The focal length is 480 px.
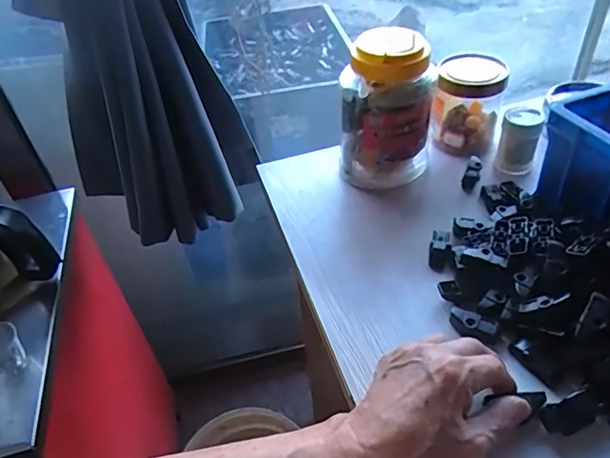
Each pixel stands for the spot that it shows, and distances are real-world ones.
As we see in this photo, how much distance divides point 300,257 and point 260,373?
835 millimetres

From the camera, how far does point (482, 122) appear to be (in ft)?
2.104

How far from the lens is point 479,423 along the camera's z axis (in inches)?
13.38

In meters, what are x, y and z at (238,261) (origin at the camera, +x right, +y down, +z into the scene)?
(-0.181, 0.088, 1.314)

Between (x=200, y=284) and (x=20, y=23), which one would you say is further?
(x=200, y=284)

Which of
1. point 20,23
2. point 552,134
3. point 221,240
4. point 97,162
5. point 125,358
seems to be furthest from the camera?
point 221,240

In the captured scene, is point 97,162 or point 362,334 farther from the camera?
point 97,162

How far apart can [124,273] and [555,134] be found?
104.0 cm

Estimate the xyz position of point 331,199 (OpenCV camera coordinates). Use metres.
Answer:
(0.033, -0.037, 0.605)

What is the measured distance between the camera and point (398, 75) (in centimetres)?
52.5

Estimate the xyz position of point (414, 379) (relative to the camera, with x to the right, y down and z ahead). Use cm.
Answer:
(7.9, 10.8, 34.7)

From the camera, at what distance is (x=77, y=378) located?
781 millimetres

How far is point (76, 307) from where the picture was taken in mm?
782

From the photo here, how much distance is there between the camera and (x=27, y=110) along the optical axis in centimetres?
79.7

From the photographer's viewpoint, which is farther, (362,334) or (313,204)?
(313,204)

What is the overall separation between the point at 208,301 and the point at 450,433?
43.30 inches

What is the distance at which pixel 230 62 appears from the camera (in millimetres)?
1392

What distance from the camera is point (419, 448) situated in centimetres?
32.3

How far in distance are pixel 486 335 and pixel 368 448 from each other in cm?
16.5

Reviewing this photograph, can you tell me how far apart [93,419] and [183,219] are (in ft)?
1.290

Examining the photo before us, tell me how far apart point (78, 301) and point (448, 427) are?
2.143 feet

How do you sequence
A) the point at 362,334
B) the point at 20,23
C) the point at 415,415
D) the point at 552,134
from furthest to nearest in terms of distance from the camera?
the point at 20,23 > the point at 552,134 > the point at 362,334 > the point at 415,415

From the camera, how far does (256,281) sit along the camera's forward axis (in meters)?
1.382
